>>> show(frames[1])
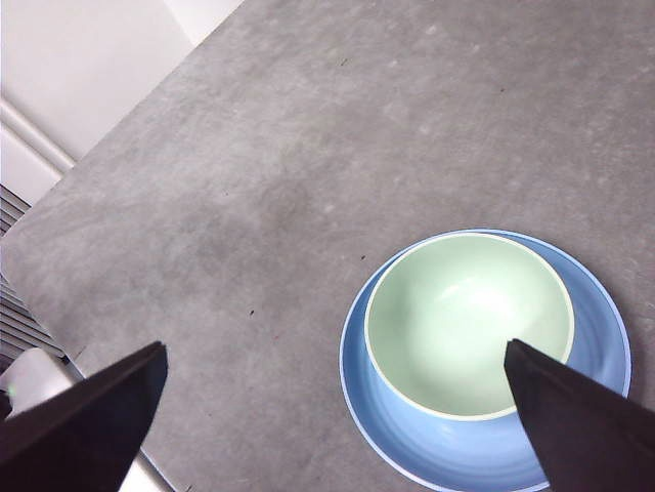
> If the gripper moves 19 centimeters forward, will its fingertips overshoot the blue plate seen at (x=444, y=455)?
Yes
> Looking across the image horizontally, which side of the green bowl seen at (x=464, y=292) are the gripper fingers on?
Left
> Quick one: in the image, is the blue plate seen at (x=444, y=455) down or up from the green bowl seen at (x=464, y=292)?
Down
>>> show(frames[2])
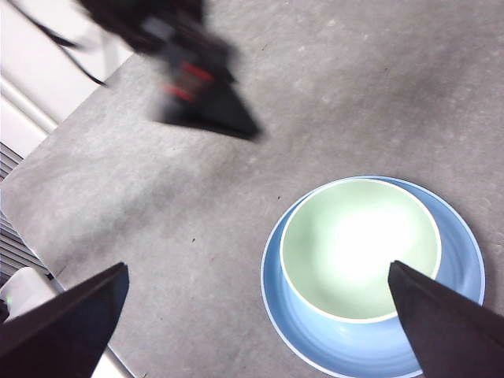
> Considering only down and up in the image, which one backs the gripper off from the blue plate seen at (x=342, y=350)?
Up
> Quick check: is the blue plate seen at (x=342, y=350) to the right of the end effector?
Yes
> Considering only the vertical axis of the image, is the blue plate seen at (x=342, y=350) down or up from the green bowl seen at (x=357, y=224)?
Down
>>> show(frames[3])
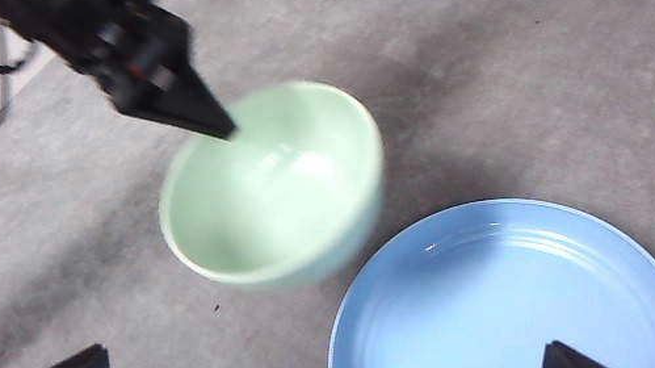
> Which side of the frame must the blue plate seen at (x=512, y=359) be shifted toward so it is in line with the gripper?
Left
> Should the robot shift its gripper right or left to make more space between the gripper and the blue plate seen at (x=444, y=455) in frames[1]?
Left
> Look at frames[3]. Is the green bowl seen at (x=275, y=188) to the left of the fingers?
Yes
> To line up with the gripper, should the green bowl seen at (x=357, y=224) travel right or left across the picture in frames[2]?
Left
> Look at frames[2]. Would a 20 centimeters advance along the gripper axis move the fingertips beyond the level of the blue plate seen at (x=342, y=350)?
Yes
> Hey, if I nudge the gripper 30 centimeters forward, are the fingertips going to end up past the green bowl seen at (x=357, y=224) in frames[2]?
Yes
